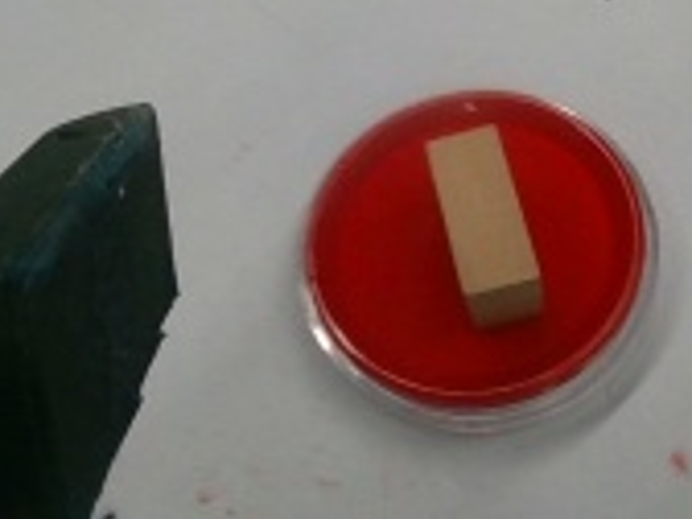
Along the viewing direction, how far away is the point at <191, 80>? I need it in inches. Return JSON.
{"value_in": 9.9}
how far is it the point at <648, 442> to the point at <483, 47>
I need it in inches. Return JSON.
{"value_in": 4.3}
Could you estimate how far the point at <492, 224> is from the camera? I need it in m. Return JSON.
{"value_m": 0.171}
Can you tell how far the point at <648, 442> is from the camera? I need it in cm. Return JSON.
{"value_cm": 18.5}
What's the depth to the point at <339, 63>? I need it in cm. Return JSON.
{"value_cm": 24.2}
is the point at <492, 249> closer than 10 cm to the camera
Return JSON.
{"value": false}
